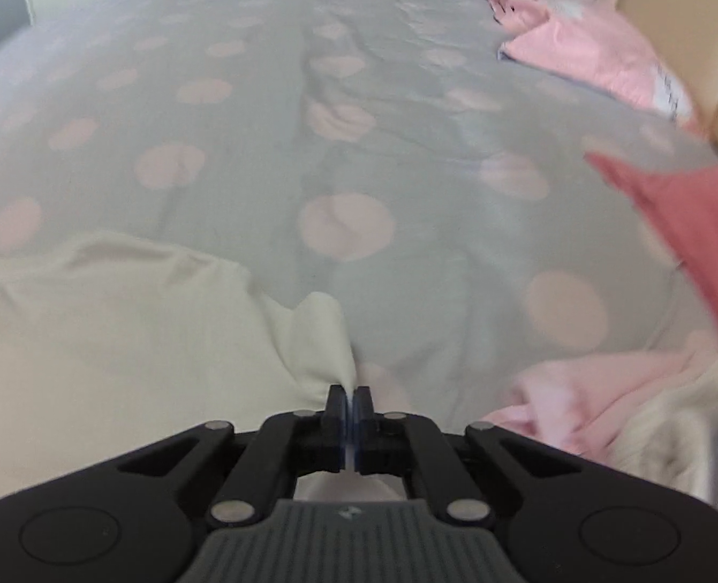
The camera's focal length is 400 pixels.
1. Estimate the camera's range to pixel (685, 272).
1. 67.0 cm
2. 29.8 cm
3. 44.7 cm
2
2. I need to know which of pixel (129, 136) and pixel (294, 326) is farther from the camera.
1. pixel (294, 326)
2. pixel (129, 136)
2
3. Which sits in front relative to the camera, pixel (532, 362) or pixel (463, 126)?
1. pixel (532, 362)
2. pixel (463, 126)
1
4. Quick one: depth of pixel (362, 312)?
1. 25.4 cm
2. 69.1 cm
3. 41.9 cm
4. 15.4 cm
1
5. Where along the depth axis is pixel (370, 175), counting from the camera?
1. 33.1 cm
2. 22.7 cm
1
